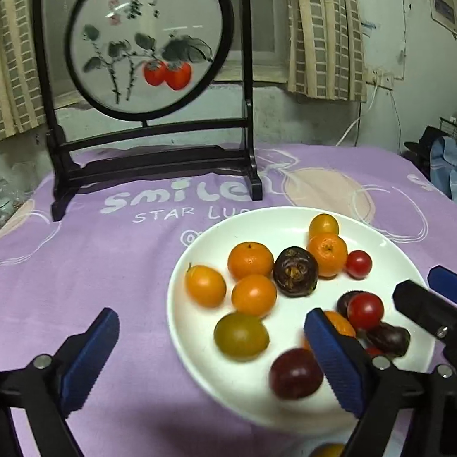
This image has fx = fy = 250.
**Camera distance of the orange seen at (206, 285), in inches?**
Depth: 8.2 in.

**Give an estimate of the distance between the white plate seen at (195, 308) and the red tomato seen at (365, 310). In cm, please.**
Close to 14.3 cm.

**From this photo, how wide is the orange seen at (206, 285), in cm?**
Looks like 3.5 cm.

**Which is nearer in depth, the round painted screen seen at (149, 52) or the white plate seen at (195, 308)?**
The white plate is the nearer one.

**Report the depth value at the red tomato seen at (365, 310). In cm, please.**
It's about 16.0 cm away.

